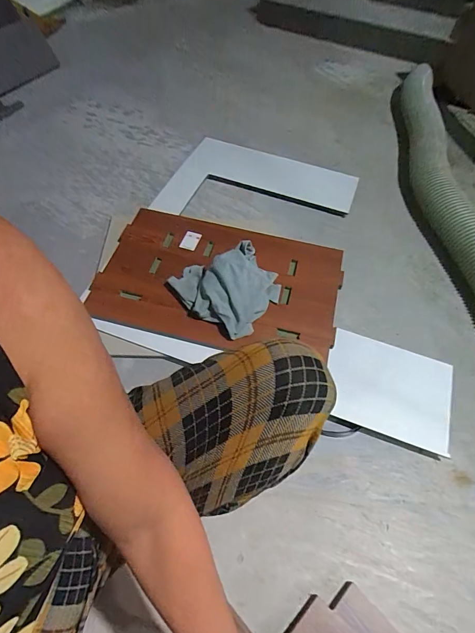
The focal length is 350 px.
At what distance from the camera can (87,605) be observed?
12.68 inches

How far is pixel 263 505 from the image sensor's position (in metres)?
0.63

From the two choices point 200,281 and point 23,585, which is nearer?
point 23,585

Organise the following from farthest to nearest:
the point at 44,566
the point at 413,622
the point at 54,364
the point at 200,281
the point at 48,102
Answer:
the point at 48,102
the point at 200,281
the point at 413,622
the point at 44,566
the point at 54,364

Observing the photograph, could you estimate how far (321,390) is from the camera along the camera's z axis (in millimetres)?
324

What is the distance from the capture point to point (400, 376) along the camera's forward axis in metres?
0.72

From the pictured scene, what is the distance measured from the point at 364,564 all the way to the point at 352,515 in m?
0.07

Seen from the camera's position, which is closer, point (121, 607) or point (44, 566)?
point (44, 566)

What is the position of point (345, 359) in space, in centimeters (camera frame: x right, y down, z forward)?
(23.1, 9.1, 74.5)

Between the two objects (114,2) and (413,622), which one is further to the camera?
(114,2)

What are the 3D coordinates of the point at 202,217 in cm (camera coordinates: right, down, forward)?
(-9.3, -26.6, 94.6)

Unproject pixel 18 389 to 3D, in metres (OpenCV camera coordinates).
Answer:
(-0.127, 0.042, 0.202)

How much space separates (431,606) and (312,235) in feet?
2.69

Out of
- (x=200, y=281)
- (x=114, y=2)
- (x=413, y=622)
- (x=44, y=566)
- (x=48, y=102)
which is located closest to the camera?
(x=44, y=566)

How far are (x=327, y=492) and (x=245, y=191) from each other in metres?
0.78

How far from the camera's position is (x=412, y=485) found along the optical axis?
64.7 centimetres

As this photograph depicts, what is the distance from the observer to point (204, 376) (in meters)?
0.35

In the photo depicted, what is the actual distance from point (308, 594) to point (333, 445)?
0.804 feet

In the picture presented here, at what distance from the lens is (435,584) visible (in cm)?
57.3

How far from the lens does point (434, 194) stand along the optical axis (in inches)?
39.10

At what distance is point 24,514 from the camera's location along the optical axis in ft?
0.73

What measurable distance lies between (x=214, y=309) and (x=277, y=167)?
0.58 m

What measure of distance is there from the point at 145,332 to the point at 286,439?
50.4 cm
